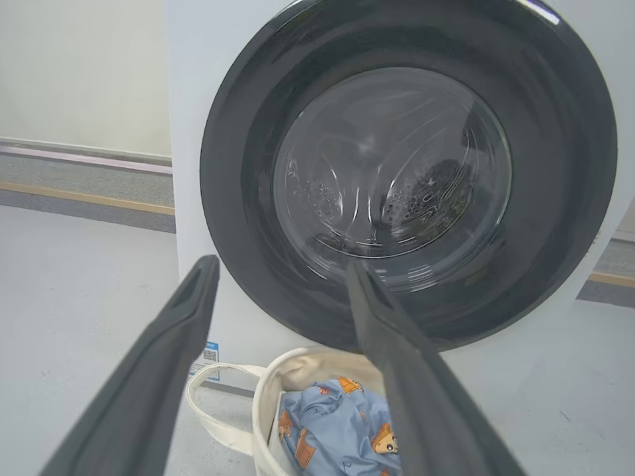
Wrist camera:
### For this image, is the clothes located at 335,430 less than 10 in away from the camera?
No.

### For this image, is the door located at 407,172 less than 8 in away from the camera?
No.

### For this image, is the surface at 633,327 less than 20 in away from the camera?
No.

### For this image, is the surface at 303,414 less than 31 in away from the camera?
Yes.

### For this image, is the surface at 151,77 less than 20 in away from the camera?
No.

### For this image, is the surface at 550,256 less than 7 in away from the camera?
No.

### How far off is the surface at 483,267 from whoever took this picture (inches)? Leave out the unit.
17.8

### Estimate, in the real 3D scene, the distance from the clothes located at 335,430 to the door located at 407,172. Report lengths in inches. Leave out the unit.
13.7

